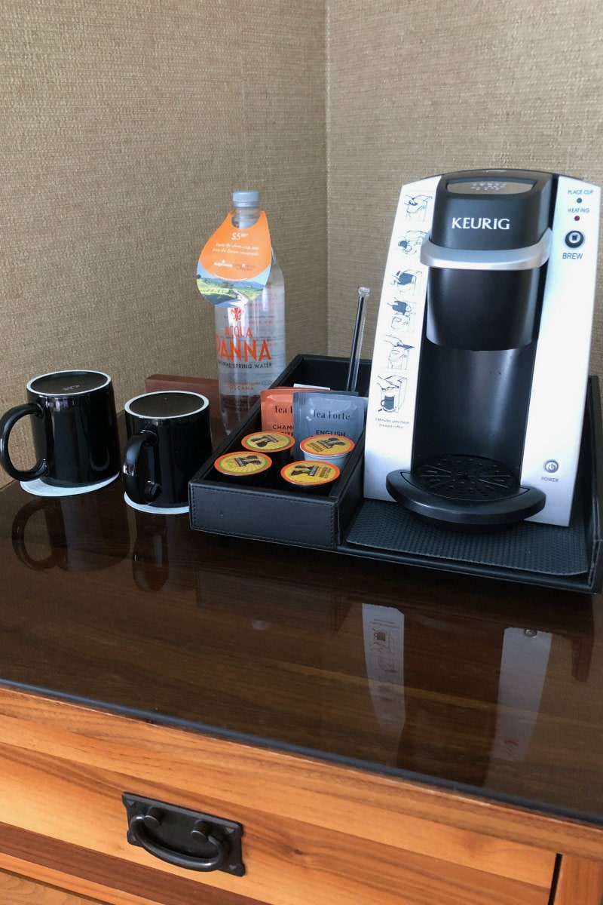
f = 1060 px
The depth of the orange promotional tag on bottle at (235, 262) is 986 millimetres.
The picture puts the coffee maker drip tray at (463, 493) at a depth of 805 millimetres.
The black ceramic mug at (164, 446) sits 870 millimetres from the camera.
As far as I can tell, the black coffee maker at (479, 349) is 777 millimetres from the camera.
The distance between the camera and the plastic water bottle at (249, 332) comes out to 1020 millimetres.
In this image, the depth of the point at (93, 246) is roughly 1195 millimetres.
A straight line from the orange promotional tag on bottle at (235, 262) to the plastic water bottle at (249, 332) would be 71 millimetres long.
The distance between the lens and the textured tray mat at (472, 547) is 791 millimetres.
